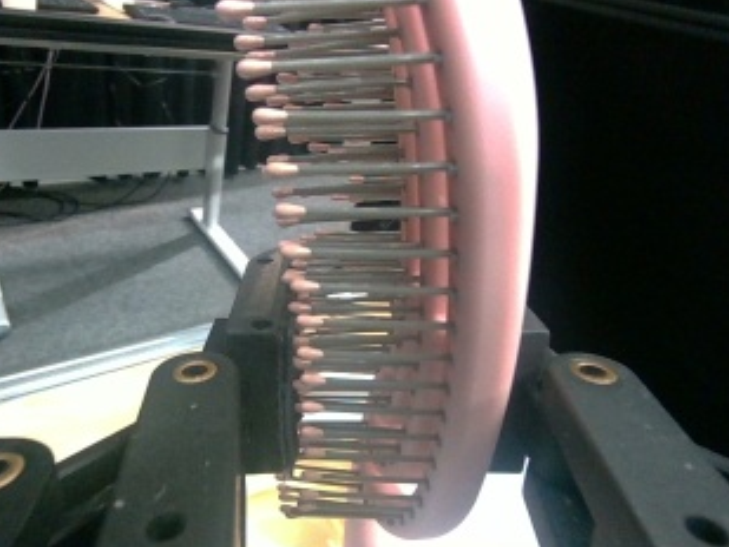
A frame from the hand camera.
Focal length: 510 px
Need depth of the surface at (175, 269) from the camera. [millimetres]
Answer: 1619
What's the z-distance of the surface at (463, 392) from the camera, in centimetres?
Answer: 7.5
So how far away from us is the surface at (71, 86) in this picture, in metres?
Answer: 1.566
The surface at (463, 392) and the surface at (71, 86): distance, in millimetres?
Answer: 1879
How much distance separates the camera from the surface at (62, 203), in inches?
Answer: 70.2
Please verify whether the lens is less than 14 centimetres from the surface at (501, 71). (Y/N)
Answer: Y
